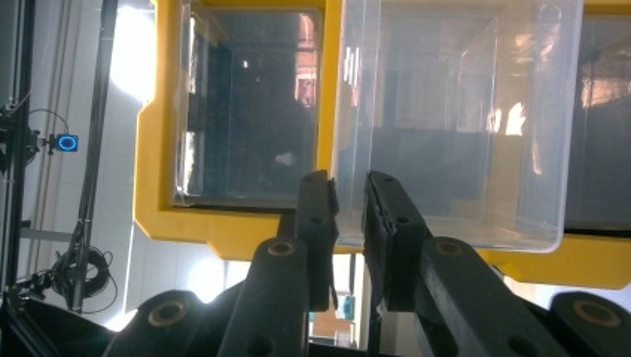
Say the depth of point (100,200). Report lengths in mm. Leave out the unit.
2097

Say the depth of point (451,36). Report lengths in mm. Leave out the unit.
146

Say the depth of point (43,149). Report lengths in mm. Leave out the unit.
2081

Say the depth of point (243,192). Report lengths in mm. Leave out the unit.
190

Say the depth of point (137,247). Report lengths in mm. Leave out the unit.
2157

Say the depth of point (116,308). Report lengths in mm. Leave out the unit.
2046

